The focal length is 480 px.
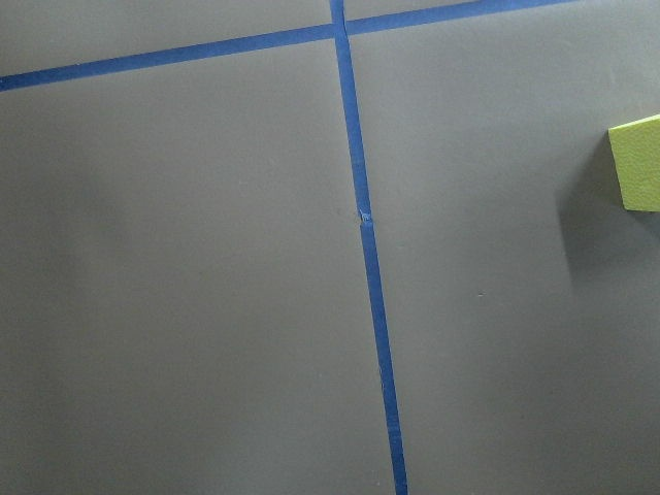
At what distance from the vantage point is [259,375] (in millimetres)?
363

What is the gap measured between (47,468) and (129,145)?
0.260m

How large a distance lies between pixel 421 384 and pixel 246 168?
0.206 meters

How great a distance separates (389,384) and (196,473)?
0.166 metres

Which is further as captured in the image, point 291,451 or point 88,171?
point 291,451

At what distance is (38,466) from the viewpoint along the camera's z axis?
37.3cm

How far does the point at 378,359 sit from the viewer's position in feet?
1.183

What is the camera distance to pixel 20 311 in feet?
1.180

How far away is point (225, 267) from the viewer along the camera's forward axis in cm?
35.4

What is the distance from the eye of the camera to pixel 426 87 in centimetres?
33.8

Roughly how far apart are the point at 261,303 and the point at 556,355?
0.224m

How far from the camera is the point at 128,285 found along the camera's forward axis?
356 mm

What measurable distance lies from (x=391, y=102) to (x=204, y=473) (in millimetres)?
314

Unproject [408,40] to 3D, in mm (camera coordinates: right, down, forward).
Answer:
(55, -146, 334)

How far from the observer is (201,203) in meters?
0.349

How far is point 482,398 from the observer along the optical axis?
14.31 inches

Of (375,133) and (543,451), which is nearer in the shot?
(375,133)

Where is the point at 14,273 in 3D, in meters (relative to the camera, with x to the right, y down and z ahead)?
(-0.235, 0.018, 0.356)

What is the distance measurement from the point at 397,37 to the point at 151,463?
36.7cm

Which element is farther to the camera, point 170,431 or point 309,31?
point 170,431

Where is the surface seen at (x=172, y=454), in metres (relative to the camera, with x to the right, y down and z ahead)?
(-0.122, 0.158, 0.371)
